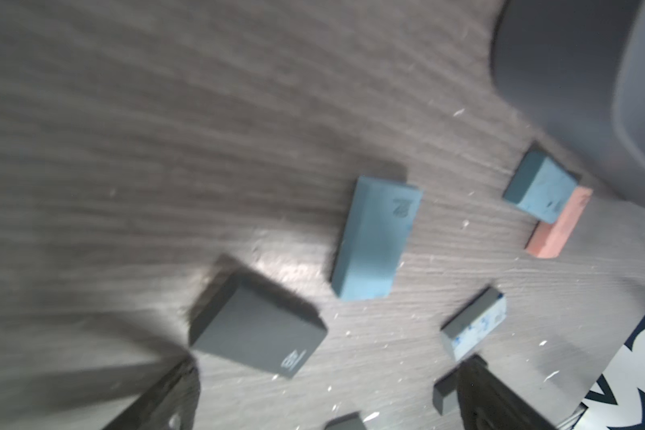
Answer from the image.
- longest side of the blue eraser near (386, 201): 4.5 centimeters.
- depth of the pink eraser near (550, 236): 16.2 centimeters.
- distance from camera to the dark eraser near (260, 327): 9.3 centimeters.
